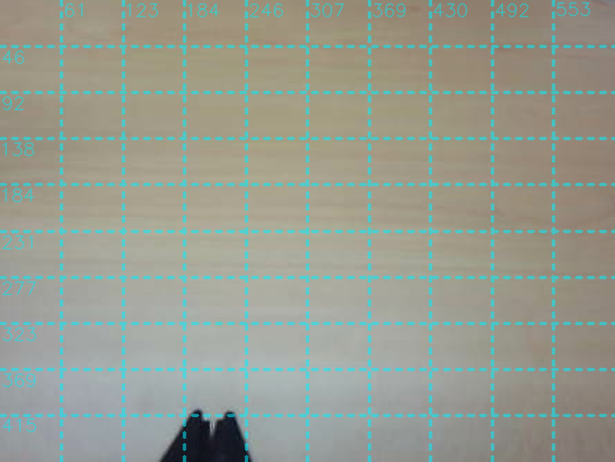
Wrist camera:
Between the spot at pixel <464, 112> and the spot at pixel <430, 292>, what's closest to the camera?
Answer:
That would be the spot at pixel <430, 292>.
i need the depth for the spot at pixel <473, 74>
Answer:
The camera is 45.6 centimeters from the spot at pixel <473, 74>.
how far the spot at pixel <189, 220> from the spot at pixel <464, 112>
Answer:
It's about 20.4 centimeters.
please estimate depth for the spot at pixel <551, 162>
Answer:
The camera is 37.4 centimeters from the spot at pixel <551, 162>.
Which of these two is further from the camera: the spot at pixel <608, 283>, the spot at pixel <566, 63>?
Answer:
The spot at pixel <566, 63> sits farther back.
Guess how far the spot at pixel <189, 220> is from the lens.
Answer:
30.9 centimeters.
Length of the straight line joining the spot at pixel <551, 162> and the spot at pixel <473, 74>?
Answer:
11.2 centimeters or so.
